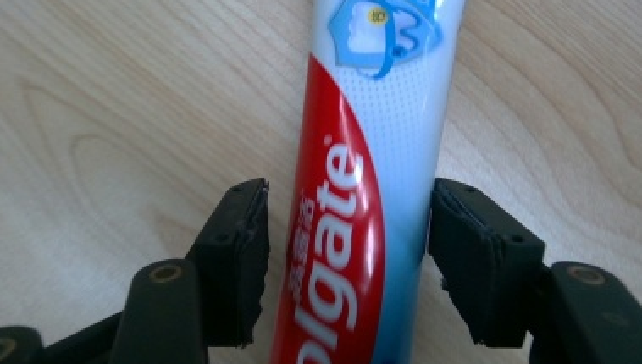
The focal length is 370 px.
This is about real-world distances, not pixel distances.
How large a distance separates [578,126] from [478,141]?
3.4 cm

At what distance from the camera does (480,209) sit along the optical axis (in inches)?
3.14

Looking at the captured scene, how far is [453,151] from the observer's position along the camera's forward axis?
0.125m

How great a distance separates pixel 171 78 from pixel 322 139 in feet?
0.257

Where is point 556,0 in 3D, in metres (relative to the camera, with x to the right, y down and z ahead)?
(0.082, -0.063, 0.129)

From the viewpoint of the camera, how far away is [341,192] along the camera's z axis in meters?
0.080

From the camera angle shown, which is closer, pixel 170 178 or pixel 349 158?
pixel 349 158

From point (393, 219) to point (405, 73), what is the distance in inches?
1.29

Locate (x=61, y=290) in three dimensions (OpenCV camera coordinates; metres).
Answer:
(-0.090, 0.038, 0.126)

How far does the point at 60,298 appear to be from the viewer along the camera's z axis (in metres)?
0.125

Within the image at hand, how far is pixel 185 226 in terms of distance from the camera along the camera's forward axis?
0.414 feet

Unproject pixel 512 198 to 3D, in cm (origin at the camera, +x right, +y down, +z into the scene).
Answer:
(6.4, 0.6, 12.3)

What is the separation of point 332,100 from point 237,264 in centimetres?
4.1

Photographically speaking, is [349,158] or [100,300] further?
[100,300]

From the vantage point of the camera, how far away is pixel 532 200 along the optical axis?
122 mm

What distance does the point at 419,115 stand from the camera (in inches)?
3.31

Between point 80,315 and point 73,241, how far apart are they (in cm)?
2.6

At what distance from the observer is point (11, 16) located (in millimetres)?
137

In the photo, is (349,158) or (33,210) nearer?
(349,158)

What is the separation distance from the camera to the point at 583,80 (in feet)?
0.412

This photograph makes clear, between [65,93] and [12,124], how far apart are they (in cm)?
2.2
